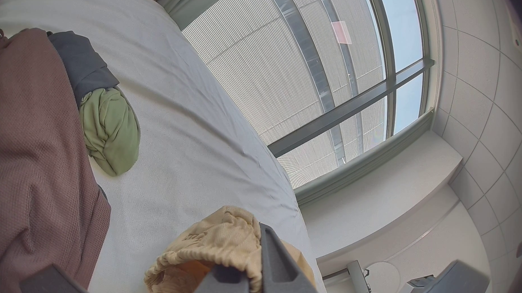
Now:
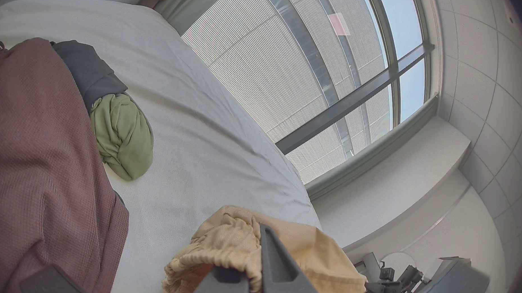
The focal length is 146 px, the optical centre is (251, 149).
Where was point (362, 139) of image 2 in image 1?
[355, 148]
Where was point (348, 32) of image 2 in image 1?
[350, 40]
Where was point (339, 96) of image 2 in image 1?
[336, 103]
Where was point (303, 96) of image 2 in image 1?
[299, 101]
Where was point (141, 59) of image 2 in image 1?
[138, 52]
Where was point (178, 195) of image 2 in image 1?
[161, 193]
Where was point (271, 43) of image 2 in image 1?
[272, 45]
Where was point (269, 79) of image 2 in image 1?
[266, 81]
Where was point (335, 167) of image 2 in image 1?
[326, 173]
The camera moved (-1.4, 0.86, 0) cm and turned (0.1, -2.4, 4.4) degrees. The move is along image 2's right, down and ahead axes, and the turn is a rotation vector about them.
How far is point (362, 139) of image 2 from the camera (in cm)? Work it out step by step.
Same point in image 1: (355, 148)
Lens distortion: too large to triangulate
Estimated depth: about 160.6 cm
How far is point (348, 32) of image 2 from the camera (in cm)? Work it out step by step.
Same point in image 1: (350, 40)
Lens distortion: too large to triangulate
Estimated depth: about 93.4 cm
